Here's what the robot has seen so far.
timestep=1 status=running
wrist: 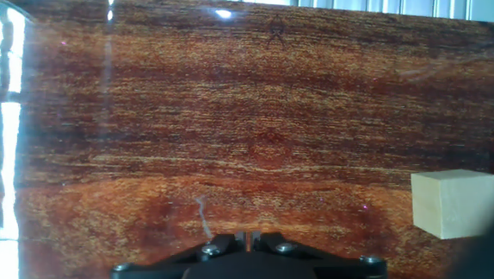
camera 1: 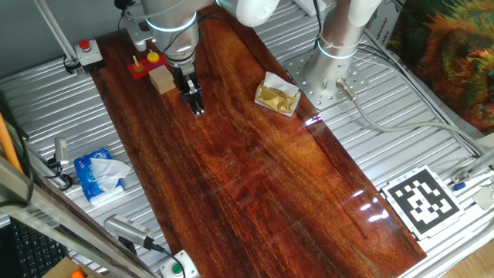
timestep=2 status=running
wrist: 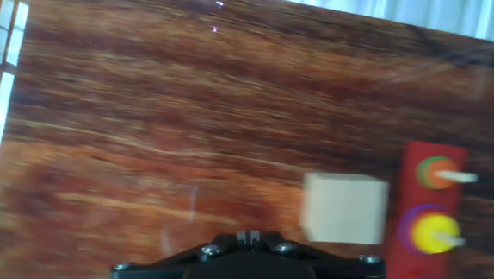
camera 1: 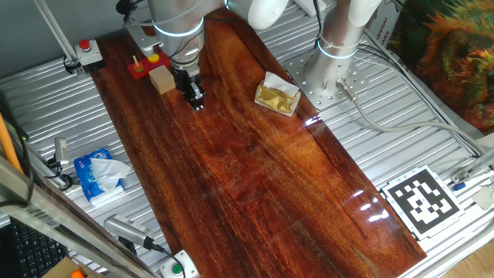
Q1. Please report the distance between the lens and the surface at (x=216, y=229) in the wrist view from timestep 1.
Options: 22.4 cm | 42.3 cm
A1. 42.3 cm

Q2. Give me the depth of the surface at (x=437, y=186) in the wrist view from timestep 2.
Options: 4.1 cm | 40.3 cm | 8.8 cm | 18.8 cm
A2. 40.3 cm

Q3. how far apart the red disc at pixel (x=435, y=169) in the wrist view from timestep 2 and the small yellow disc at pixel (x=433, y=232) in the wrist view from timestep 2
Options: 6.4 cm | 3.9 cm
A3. 6.4 cm

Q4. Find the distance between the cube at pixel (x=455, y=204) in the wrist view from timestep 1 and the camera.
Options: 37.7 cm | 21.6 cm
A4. 37.7 cm

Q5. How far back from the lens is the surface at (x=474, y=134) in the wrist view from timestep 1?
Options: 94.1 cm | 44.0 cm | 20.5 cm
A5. 44.0 cm

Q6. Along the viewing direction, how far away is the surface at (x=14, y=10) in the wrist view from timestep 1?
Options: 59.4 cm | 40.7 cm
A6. 40.7 cm

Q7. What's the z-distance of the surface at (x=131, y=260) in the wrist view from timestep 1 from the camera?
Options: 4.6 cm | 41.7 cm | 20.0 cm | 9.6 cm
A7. 41.7 cm

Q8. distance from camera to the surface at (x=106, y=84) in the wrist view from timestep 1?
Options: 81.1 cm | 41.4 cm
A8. 41.4 cm

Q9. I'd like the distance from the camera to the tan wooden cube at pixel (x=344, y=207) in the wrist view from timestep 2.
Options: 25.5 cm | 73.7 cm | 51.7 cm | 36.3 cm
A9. 36.3 cm

